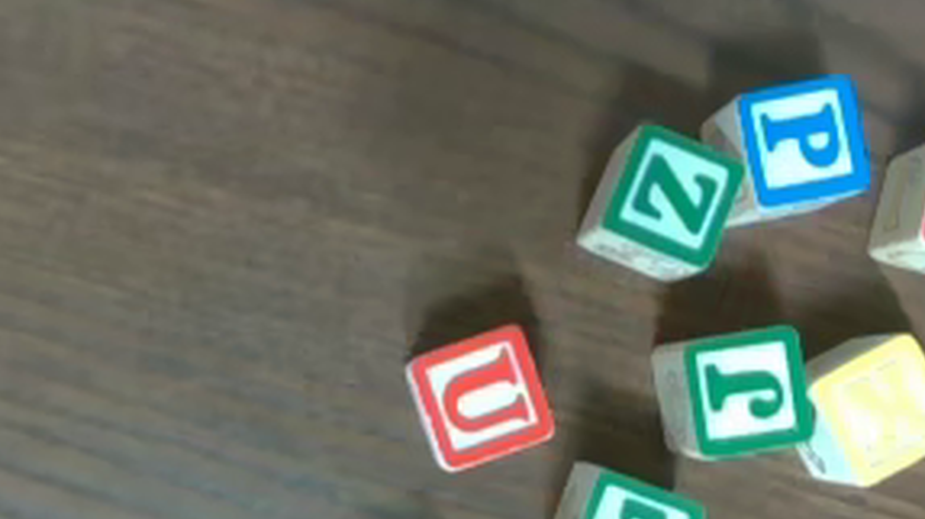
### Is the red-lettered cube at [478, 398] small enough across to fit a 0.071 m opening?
yes

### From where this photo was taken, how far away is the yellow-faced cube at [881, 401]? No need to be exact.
0.27 m

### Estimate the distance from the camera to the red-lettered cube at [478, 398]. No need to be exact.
0.27 m

